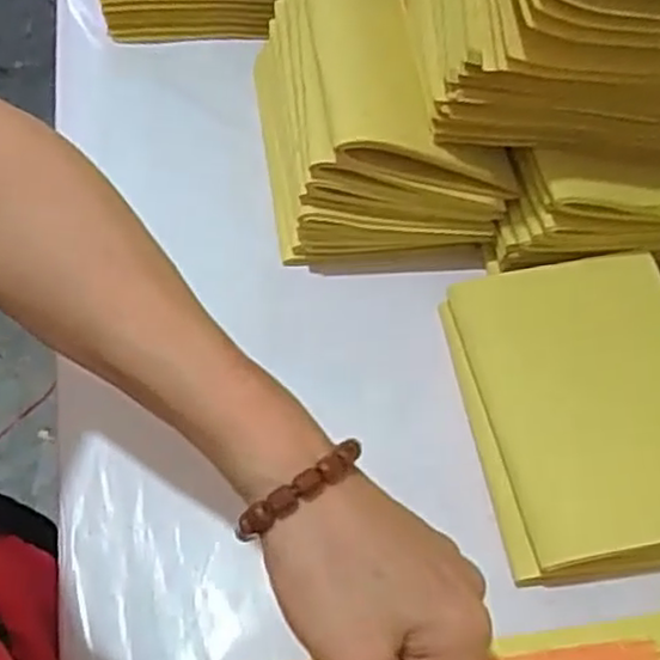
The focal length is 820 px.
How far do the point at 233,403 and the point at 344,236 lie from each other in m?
0.22

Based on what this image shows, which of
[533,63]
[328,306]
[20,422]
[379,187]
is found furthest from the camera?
[20,422]

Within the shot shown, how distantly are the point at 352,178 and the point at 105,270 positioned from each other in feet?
0.60

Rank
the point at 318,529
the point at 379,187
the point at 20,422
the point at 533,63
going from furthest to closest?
the point at 20,422
the point at 379,187
the point at 533,63
the point at 318,529

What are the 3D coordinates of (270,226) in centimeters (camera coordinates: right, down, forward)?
(-3.8, -6.5, 50.6)

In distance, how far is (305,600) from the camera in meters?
0.26

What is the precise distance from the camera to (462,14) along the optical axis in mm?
392

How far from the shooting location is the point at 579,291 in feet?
1.53

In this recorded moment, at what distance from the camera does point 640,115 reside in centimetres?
40.9

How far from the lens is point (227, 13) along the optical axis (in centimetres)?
55.6

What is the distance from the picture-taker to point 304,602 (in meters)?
0.26

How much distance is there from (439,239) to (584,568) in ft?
0.63

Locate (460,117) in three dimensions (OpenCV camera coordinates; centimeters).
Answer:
(6.5, -10.6, 40.8)

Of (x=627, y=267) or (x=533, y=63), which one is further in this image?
(x=627, y=267)

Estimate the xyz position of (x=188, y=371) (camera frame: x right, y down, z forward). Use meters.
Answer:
(-0.048, 0.014, 0.272)

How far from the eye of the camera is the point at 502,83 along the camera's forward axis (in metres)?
0.38

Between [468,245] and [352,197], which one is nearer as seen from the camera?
[352,197]

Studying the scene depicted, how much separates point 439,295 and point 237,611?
20.8cm

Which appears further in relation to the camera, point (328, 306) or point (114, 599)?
point (328, 306)

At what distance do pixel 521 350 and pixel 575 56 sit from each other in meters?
0.17

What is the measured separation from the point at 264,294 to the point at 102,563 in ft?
0.59

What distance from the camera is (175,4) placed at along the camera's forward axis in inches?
21.55

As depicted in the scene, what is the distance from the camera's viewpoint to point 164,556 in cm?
40.7
